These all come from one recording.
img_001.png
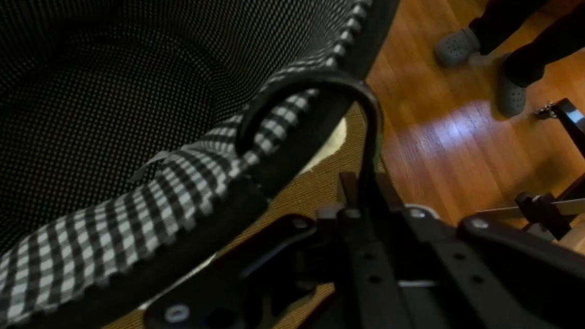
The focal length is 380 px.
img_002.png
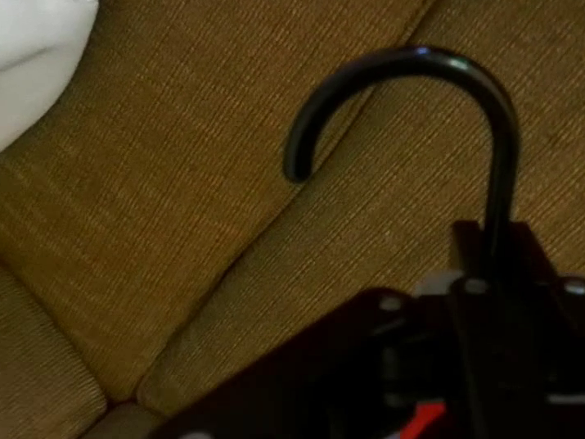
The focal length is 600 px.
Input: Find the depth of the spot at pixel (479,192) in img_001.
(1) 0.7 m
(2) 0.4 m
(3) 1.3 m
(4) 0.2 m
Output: 3
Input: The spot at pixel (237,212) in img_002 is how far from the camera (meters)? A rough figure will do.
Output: 0.5 m
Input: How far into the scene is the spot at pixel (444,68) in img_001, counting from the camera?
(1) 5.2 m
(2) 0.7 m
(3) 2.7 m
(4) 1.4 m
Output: 4
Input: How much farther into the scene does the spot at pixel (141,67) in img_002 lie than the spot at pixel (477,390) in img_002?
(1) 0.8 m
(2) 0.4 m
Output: 2
